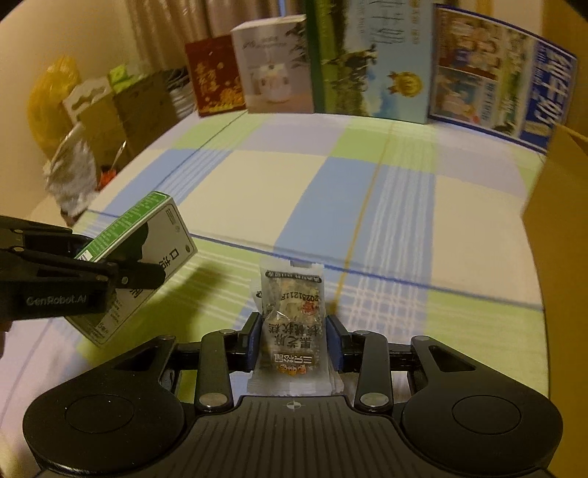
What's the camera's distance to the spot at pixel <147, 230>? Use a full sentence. The spot at pixel <147, 230> lies at roughly 6.8 in from the camera.
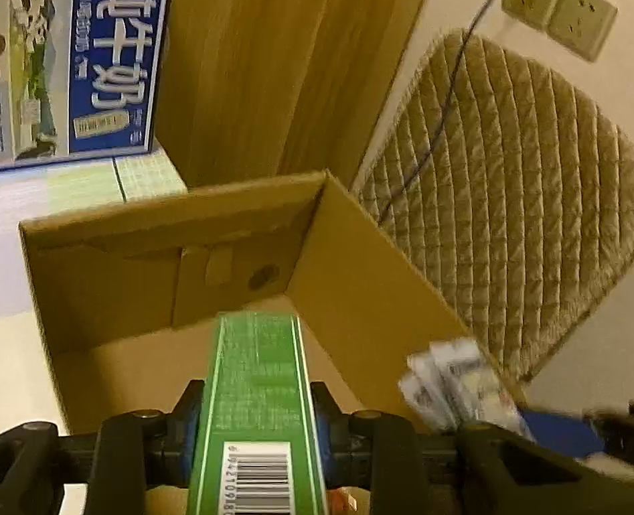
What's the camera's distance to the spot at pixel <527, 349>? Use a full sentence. The spot at pixel <527, 349> lies at roughly 25.4 in from the camera.
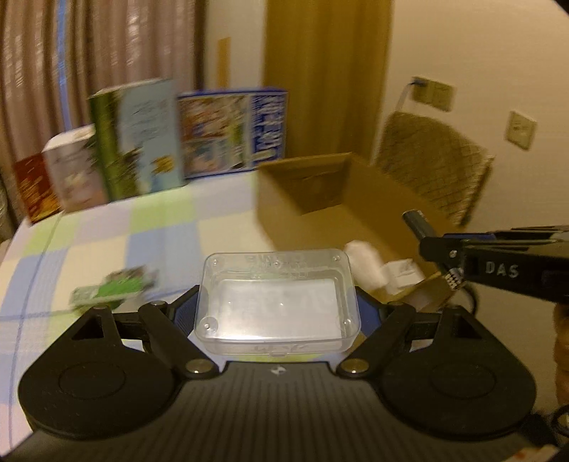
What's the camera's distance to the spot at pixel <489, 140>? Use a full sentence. The spot at pixel <489, 140> lies at roughly 22.5 in from the camera.
